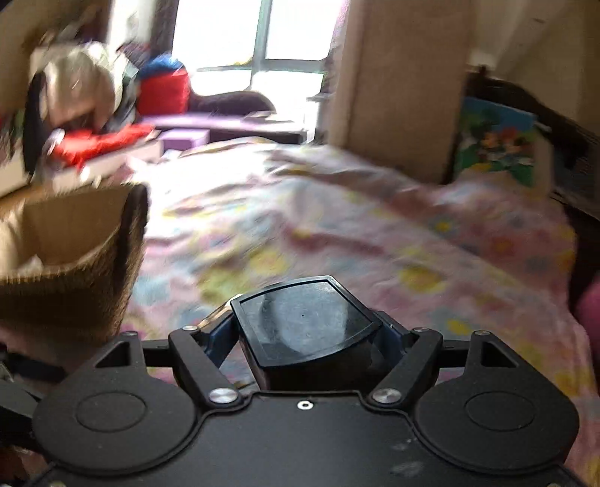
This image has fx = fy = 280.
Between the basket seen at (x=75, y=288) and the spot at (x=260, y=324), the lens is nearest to the spot at (x=260, y=324).
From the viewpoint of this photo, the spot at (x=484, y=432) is 3.8 centimetres away.
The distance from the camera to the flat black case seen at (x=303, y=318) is 11.0 centimetres.
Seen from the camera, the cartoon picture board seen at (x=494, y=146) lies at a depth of 64.3 centimetres.
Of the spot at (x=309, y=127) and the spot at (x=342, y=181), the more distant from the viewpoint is the spot at (x=309, y=127).
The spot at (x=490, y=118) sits 63.6 centimetres from the camera.
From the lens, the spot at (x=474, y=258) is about 42.6 centimetres away.
